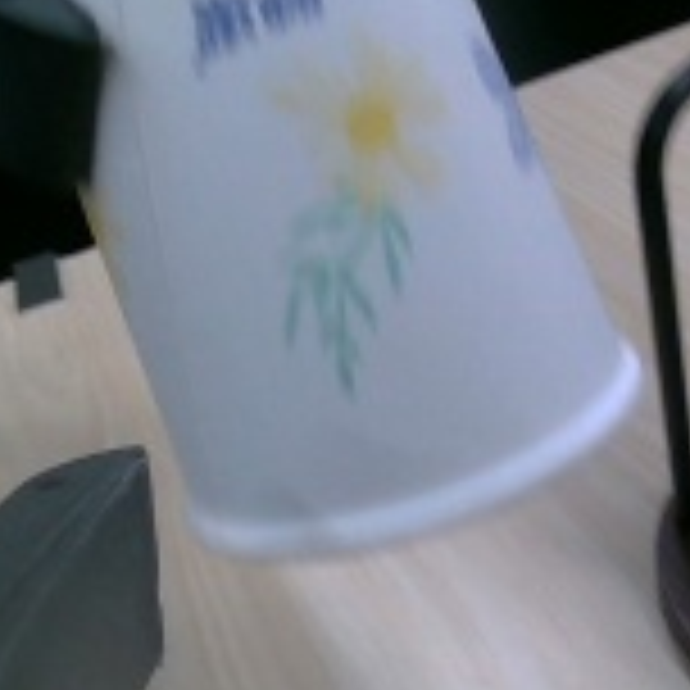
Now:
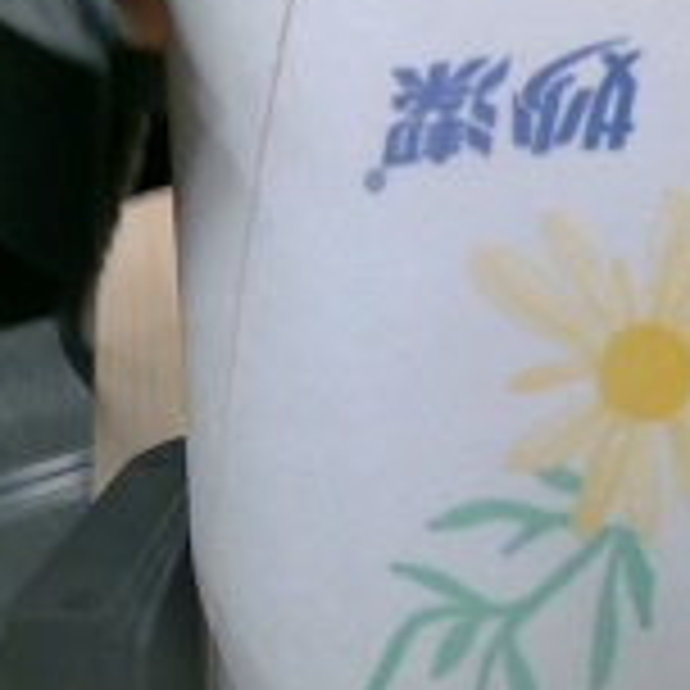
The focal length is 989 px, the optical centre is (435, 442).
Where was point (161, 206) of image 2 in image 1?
out of view
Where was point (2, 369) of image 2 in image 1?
out of view
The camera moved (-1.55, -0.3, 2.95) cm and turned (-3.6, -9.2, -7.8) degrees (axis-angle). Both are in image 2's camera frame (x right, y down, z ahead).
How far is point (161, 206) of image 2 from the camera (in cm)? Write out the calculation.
In image 1: out of view, so can't triangulate
Estimated depth ≈ 43.5 cm
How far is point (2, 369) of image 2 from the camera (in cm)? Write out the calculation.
In image 1: out of view, so can't triangulate
Estimated depth ≈ 165.5 cm
